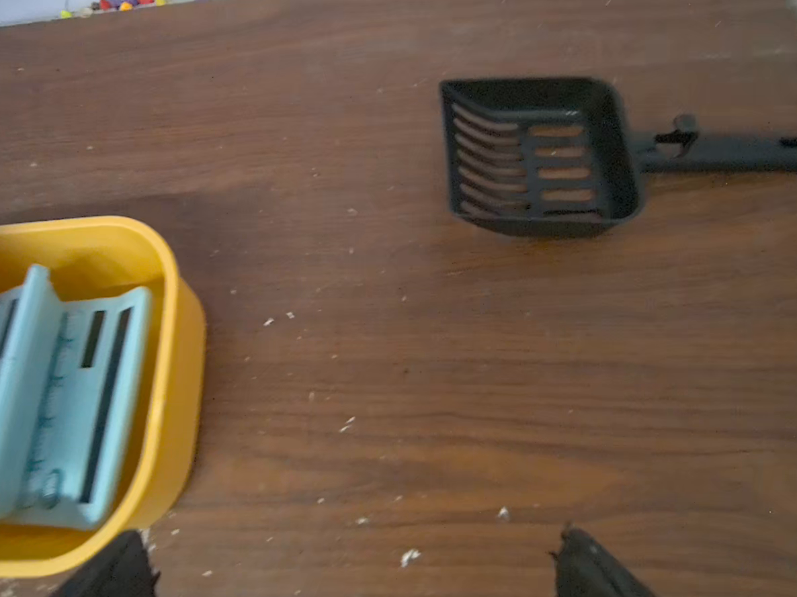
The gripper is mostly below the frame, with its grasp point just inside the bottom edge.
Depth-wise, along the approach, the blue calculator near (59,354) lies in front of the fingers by 16.2 cm.
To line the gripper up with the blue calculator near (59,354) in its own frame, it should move 17.0 cm to the left and 5.5 cm down.
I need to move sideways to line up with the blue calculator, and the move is 17.0 cm to the left.
